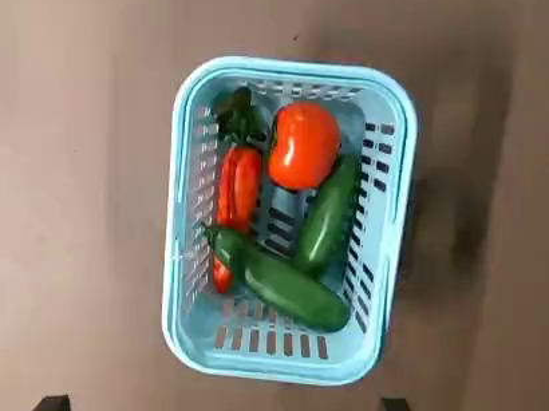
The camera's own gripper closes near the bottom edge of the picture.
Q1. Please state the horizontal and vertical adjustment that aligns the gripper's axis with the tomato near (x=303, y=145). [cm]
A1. 5.1 cm to the right, 8.6 cm up

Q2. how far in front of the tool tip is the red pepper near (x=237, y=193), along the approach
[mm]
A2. Approx. 398 mm

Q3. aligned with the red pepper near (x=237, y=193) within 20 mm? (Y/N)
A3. N

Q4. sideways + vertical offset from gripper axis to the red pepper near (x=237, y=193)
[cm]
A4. 1.4 cm to the left, 3.7 cm up

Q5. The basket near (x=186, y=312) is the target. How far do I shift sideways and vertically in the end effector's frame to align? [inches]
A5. 2.4 in to the left, 2.9 in down

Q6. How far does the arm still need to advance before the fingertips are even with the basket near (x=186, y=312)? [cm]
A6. Approx. 33.4 cm

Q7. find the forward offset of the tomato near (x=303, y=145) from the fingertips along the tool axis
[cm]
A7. Approx. 35.1 cm

